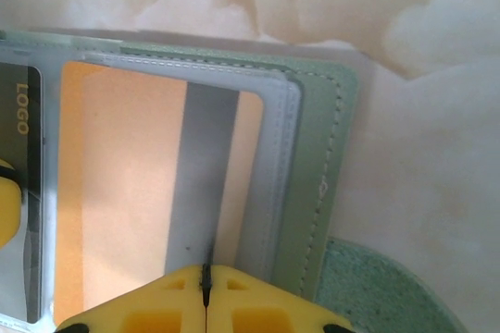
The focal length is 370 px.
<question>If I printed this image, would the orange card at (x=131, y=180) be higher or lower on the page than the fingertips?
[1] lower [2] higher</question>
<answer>[2]</answer>
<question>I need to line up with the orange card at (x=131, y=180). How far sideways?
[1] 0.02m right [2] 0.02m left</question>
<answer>[2]</answer>
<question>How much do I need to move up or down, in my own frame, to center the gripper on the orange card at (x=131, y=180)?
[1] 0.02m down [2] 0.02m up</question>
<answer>[2]</answer>
